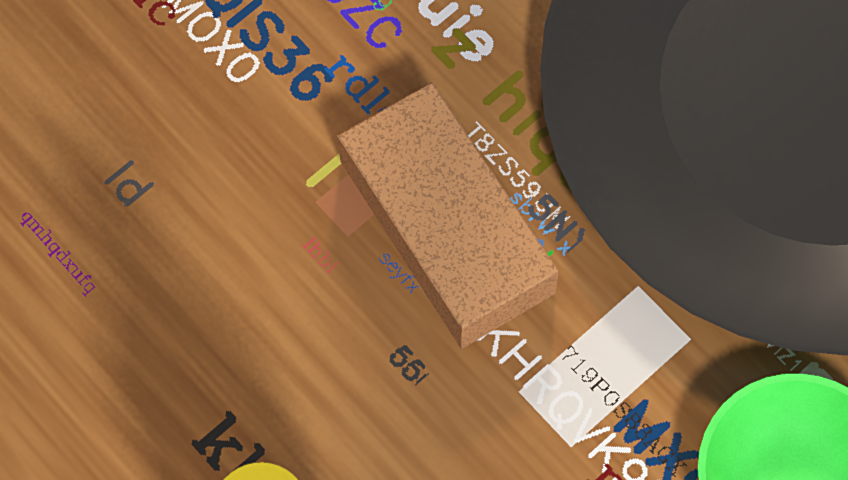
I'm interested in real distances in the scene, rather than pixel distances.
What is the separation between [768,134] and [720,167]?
0.027m

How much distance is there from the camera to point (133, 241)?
0.920 metres

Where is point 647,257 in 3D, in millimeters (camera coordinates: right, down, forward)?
(96, 8, 896)

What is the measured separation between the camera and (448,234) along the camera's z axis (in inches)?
34.83

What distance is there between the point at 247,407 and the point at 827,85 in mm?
297

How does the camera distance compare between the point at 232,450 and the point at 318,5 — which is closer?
the point at 232,450

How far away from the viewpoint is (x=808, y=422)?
2.894 ft

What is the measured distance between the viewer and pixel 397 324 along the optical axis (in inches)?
35.66

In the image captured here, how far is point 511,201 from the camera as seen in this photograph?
0.890 m

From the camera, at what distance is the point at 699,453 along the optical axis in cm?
85.9

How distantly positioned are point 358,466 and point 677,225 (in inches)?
6.84

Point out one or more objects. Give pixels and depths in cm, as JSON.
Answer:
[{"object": "box", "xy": [447, 215], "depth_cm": 88.7}]

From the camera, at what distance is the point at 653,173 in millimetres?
918

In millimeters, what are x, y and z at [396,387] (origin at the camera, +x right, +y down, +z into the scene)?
(-12, 64, 897)

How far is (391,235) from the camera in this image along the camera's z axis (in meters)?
0.909

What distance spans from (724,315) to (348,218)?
17.1 cm

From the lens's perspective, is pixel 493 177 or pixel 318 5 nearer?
pixel 493 177
